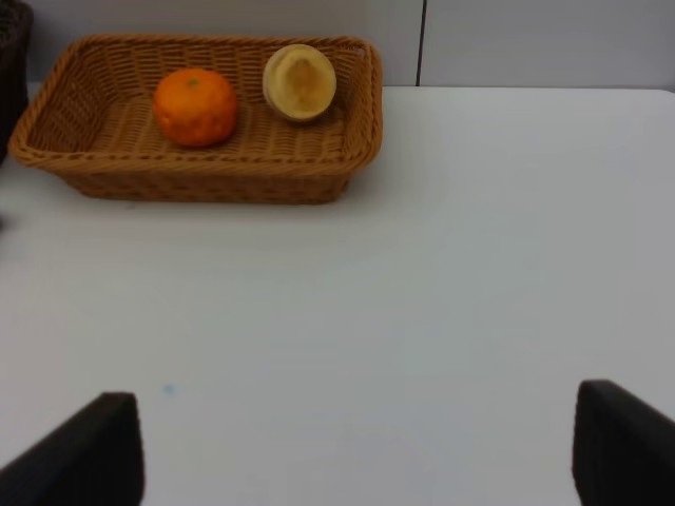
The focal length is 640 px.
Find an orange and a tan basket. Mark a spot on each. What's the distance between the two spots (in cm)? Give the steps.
Orange: pixel (195, 99), depth ≈ 57.2 cm
Tan basket: pixel (88, 131), depth ≈ 61.2 cm
Offset in the image plane ≈ 11.2 cm
Depth offset = 61.2 - 57.2 = 4.0 cm
Total distance = sqrt(offset in the image plane^2 + depth offset^2) = sqrt(11.2^2 + 4.0^2) = 11.9 cm
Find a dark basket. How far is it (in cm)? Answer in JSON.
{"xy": [15, 57], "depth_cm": 57.5}
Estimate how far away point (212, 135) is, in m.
0.59
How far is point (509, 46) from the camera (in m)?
0.67
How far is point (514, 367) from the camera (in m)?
0.45
